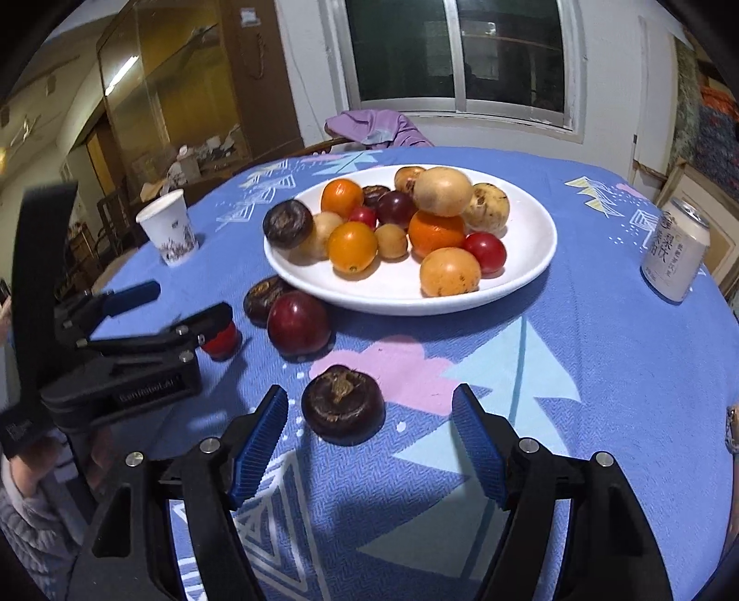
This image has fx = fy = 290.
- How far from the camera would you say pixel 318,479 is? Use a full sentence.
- The distance between the lens and pixel 318,479 is 4.9 inches.
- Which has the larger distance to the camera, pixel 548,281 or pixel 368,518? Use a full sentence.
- Of the pair pixel 548,281 and pixel 368,518, the one farther out is pixel 548,281.
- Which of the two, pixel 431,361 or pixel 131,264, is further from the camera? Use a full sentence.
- Looking at pixel 431,361 and pixel 131,264, the one further back is pixel 131,264.
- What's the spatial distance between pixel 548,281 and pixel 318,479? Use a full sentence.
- In the real scene, pixel 548,281 and pixel 318,479 are separated by 8.5 inches, point to point.
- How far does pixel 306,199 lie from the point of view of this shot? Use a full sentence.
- The image puts pixel 306,199 at a depth of 11.3 inches.
